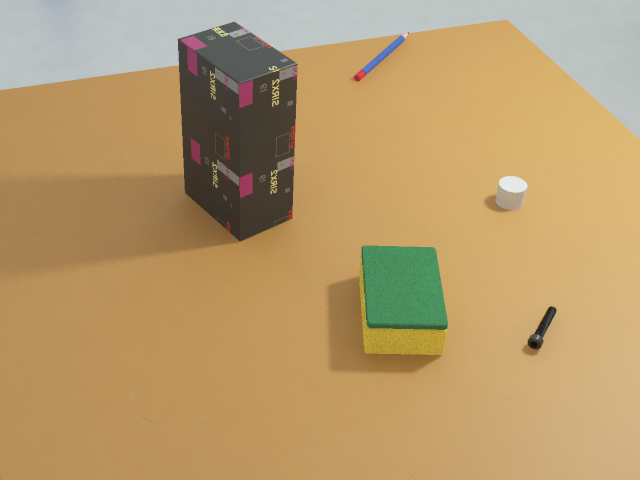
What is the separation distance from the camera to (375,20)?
2794mm

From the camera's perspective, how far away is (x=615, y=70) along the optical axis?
103.60 inches

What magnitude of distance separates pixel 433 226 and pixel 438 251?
0.125ft

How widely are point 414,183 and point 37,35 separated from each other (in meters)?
1.861

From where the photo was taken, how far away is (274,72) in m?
0.868

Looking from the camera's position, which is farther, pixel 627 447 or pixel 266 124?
pixel 266 124

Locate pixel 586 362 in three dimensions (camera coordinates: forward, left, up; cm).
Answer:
(85.0, -22.2, -10.2)

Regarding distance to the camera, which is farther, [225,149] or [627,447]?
[225,149]

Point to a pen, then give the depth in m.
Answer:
[380, 57], 1.232 m

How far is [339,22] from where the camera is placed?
9.103ft

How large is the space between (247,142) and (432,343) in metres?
0.237

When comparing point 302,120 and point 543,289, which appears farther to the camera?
point 302,120

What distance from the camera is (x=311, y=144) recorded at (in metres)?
1.090

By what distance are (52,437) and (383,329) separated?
0.888 ft

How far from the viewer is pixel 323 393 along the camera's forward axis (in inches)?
31.87

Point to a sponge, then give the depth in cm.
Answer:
(402,301), 84.6 cm

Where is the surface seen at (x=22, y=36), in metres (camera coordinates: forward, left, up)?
(2.633, 0.768, 0.525)

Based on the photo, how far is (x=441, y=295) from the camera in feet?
2.801

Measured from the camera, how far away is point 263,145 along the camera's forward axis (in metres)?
0.906
